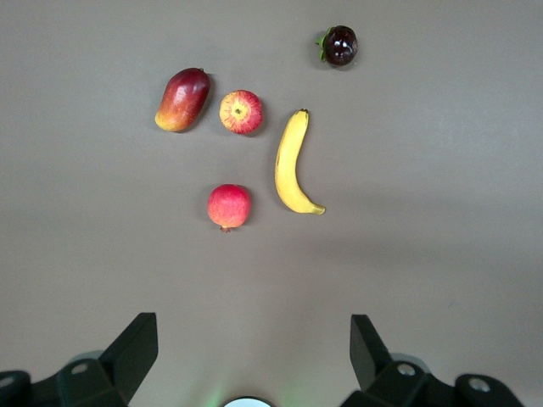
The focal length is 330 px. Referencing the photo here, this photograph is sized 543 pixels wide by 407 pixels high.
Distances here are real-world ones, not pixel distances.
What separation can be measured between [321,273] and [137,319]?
1.783ft

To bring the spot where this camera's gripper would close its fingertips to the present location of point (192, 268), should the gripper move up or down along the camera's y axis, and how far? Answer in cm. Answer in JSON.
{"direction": "down", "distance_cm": 6.1}

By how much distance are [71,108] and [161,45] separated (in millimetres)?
207

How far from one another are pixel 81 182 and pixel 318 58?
50.6 centimetres

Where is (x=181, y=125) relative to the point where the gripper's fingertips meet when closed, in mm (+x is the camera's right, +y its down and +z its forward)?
(-152, -204, 408)

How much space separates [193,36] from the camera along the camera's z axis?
0.58 metres

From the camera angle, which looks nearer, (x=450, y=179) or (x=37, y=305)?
(x=450, y=179)

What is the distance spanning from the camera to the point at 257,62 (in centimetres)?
58.5

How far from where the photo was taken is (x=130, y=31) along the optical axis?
22.87 inches

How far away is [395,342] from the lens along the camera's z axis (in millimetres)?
680

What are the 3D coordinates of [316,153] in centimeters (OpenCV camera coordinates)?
(7.8, -10.1, 61.2)

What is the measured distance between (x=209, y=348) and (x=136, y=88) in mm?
539

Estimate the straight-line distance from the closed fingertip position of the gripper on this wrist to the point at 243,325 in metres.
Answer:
0.55

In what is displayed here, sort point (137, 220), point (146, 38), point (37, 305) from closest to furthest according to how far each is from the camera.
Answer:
point (146, 38), point (137, 220), point (37, 305)

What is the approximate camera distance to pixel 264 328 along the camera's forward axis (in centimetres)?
68.4

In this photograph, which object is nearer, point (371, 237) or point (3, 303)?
point (371, 237)

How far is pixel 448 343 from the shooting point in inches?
26.63

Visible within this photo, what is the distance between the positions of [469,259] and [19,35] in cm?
93.8

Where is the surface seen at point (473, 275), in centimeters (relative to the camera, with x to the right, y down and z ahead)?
(39.4, 13.5, 64.6)

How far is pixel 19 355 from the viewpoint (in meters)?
0.71

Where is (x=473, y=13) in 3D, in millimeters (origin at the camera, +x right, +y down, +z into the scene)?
(340, -332, 557)

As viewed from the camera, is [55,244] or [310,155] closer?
[310,155]

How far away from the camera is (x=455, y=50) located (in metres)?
0.57

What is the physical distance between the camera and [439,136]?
598 millimetres

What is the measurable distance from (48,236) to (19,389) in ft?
2.24

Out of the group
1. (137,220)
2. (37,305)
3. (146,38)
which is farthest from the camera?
(37,305)

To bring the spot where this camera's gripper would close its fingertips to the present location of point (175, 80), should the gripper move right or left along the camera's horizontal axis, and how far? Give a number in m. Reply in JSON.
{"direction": "left", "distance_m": 0.155}
